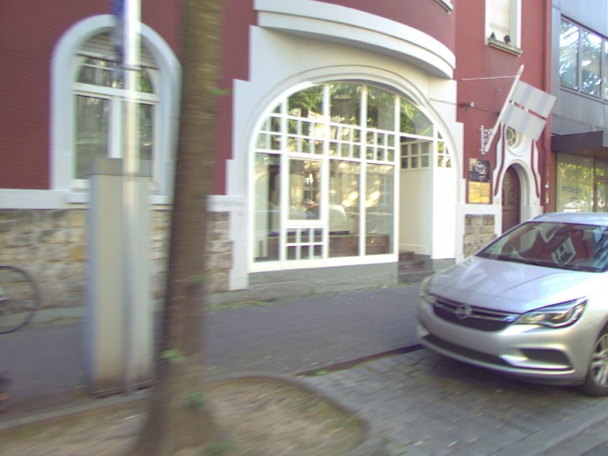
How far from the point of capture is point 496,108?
11.2 meters

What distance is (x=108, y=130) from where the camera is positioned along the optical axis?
6.71m

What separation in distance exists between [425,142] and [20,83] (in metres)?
7.25

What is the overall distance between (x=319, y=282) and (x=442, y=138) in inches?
155

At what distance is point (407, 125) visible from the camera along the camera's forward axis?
11476 mm

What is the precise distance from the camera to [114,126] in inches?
270

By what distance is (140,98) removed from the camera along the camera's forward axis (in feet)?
23.0

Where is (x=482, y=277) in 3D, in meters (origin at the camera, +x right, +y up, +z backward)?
(1.61, -0.43, -4.68)

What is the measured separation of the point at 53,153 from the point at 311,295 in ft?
12.7

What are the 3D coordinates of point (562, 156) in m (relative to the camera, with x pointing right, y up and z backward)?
(6.69, 1.77, -13.19)

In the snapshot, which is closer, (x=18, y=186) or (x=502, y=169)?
(x=18, y=186)

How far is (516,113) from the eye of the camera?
10196 millimetres

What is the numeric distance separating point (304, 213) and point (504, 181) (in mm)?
5340

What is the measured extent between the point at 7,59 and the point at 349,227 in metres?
6.31

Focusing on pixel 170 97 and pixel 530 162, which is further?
pixel 530 162

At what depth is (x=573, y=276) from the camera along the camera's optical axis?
4.37 meters

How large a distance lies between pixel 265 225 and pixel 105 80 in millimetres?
2941

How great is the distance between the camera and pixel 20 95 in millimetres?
5979

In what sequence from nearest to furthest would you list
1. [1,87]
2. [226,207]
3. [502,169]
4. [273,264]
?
1. [1,87]
2. [226,207]
3. [273,264]
4. [502,169]

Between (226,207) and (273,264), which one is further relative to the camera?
(273,264)

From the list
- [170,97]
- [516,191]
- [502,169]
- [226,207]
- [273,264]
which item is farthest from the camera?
[516,191]

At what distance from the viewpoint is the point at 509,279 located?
14.8 ft

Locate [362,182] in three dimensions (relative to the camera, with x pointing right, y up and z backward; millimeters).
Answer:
(1152, 855, -10258)
